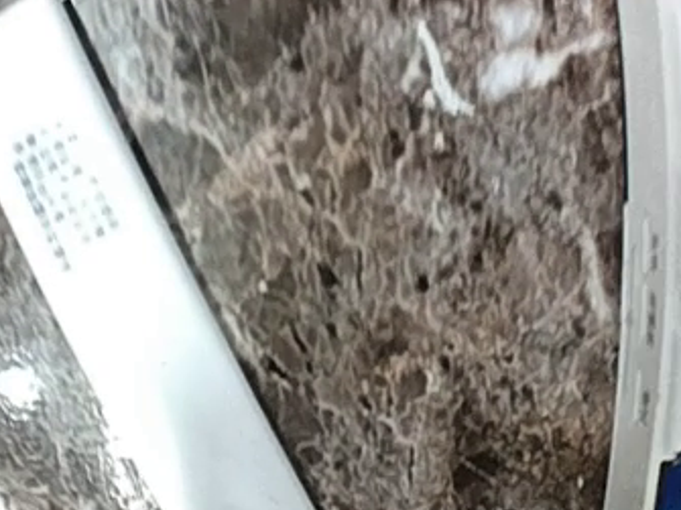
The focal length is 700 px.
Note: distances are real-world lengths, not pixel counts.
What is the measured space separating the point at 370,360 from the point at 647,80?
7.0 cm

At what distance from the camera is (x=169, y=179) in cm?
12.5

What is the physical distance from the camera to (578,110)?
0.400 feet

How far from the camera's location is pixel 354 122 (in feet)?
0.40

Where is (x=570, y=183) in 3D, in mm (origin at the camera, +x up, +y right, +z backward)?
(13, 43, -124)

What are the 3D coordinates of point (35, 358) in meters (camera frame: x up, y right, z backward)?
(-0.022, -0.061, -0.130)

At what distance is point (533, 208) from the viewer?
0.12m

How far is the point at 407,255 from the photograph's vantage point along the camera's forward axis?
12.6cm

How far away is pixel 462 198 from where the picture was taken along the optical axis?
125 millimetres

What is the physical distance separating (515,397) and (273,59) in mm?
78

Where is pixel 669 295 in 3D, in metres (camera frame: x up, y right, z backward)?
(-0.007, 0.053, -0.104)

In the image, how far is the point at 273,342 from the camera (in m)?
0.13

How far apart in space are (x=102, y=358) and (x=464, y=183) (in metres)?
0.07

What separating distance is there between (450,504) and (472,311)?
0.132ft

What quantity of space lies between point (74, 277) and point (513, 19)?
0.09 m

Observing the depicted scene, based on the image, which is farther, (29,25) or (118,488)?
(118,488)

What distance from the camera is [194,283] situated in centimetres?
12.5

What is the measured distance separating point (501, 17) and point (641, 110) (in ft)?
0.10

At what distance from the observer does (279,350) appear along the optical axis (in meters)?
0.13
